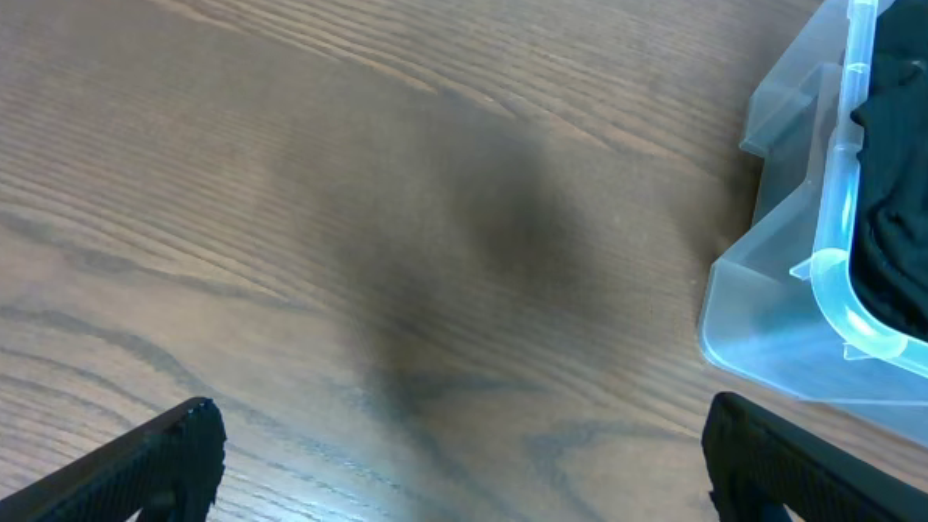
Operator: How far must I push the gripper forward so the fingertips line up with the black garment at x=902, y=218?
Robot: 0.127 m
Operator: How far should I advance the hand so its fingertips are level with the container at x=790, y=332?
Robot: 0.117 m
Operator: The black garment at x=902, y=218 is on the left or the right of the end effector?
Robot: right
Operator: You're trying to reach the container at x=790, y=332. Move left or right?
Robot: right
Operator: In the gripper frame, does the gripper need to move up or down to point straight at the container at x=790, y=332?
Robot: down
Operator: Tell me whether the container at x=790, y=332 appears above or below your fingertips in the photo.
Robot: above
